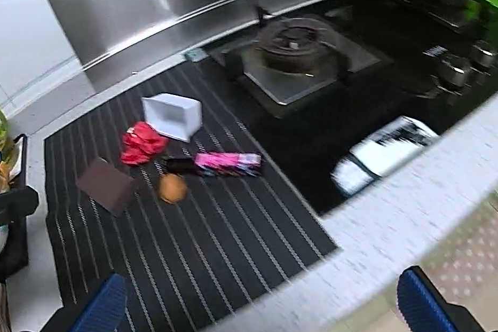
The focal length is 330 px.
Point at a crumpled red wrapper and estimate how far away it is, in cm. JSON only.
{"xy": [142, 144], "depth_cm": 39.8}
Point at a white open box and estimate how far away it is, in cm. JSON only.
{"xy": [174, 115], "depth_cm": 42.3}
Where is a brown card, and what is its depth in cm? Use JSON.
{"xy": [107, 184], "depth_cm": 37.5}
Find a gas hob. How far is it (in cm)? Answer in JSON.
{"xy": [302, 48], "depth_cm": 45.5}
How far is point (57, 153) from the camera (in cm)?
47.7
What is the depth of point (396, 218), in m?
0.33
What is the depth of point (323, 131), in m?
0.40
